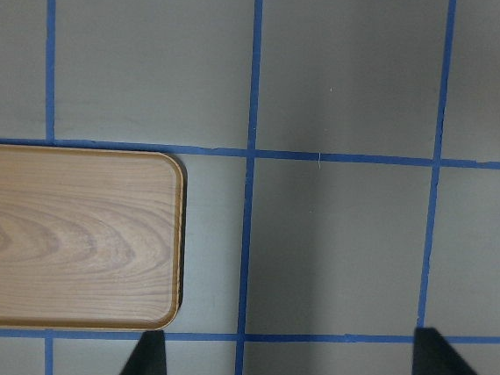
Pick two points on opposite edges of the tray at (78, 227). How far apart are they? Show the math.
True span ~ 22.5 cm
Edges: (74, 327), (78, 149)
Span in the image = sqrt((78 - 74)**2 + (327 - 149)**2) = 178 px
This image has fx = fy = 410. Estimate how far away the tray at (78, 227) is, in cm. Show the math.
Depth = focal length * true span / span in the image = 410 * 22.5 / 178 = 51.8 cm
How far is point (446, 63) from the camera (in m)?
0.517
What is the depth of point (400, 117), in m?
0.519
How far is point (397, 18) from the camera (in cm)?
50.7
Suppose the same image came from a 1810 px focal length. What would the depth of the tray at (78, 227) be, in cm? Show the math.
Depth = focal length * true span / span in the image = 1810 * 22.5 / 178 = 228.8 cm
